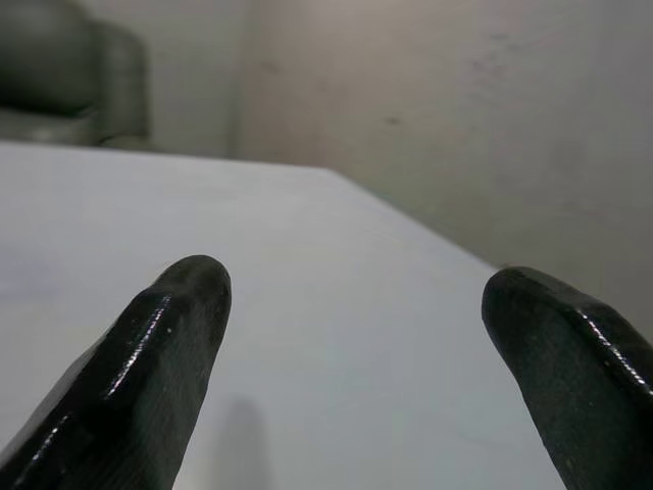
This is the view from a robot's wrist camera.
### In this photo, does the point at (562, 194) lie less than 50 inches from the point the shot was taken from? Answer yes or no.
yes

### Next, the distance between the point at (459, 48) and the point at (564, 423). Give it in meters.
0.907 meters

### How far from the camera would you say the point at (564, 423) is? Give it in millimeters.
73 millimeters

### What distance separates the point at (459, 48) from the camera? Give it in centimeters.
84.2 centimeters

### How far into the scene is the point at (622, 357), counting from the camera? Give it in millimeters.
63 millimeters

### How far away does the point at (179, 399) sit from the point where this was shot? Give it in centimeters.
7.2 centimeters

